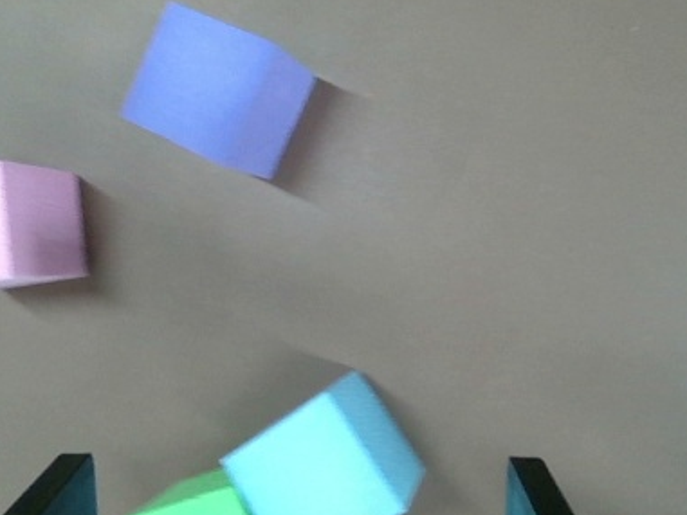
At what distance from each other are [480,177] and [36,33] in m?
0.274

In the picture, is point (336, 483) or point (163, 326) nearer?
point (336, 483)

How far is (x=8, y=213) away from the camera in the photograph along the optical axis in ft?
1.130

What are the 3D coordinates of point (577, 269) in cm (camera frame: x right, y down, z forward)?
(11.2, 0.5, 33.3)

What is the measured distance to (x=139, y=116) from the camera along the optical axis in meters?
0.325

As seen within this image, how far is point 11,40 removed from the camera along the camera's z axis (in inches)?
16.25

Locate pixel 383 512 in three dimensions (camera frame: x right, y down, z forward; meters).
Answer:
(0.017, 0.108, 0.299)

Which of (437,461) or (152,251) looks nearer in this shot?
(437,461)

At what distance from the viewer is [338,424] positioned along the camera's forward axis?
0.303 m

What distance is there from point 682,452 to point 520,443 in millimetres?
73

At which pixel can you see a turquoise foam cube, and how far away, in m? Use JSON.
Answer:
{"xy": [323, 470], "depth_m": 0.305}

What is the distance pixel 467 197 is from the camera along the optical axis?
0.346 m

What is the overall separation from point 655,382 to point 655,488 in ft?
0.161

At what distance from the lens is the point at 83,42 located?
40.0 cm

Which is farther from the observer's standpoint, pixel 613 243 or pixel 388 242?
pixel 388 242

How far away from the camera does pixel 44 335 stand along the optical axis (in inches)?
16.09

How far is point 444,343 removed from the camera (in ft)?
1.148

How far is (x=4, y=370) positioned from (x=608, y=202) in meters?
0.351
